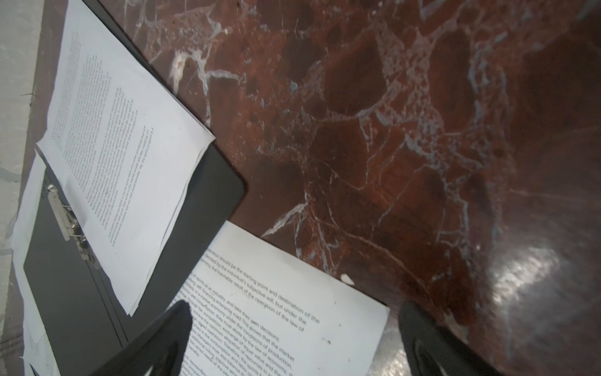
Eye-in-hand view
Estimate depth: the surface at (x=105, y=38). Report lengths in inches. 8.9 inches.
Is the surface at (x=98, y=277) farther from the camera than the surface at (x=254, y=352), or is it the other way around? The surface at (x=98, y=277).
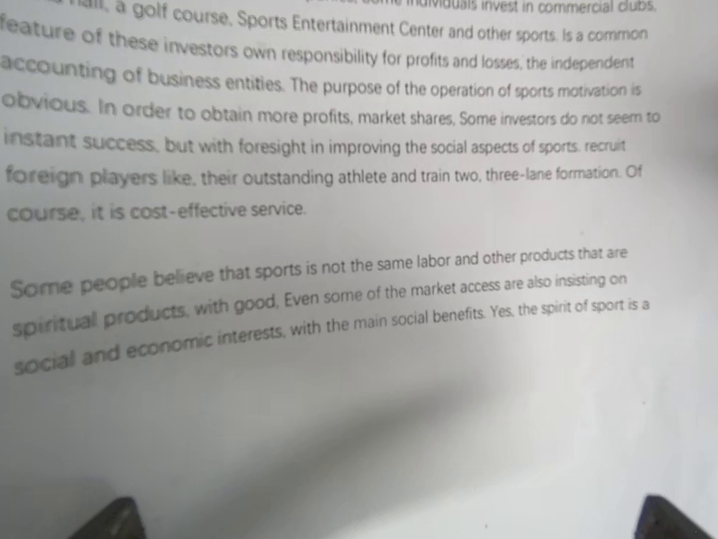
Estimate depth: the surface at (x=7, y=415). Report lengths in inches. 3.6 inches.
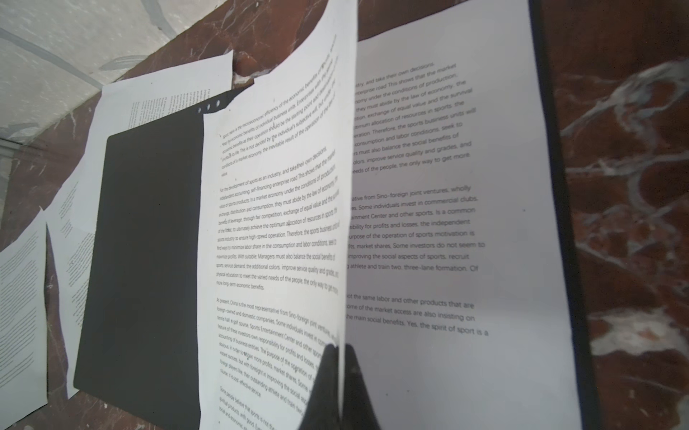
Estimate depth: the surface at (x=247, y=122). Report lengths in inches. 8.4 inches.
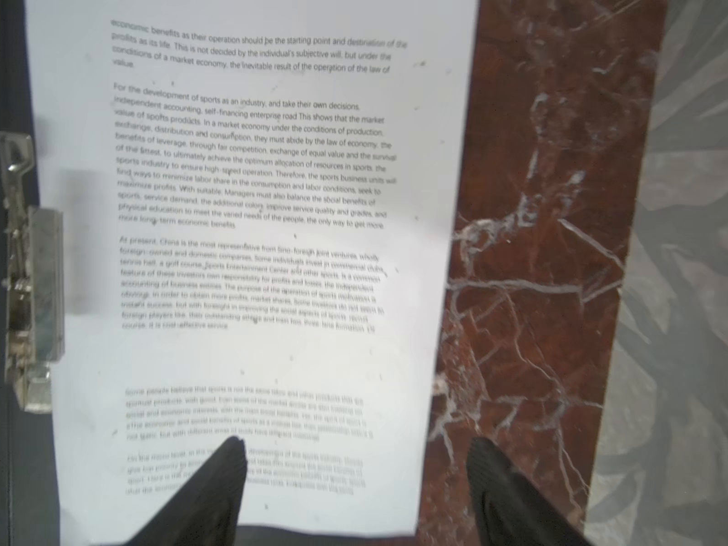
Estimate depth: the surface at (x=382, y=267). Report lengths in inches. 8.1 inches.
